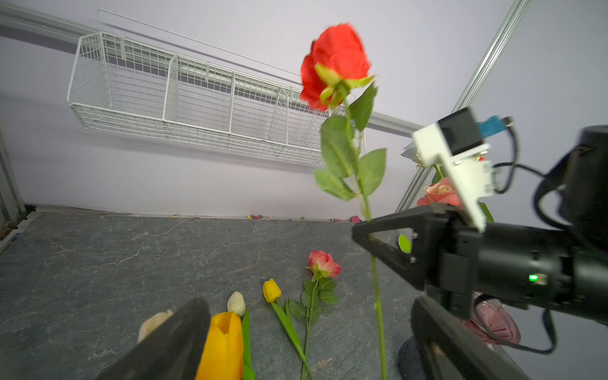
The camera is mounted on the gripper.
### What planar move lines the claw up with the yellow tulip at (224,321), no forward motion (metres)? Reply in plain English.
Slide 0.047 metres left and 0.032 metres down.

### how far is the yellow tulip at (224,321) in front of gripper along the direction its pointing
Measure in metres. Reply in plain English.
Still 0.015 metres.

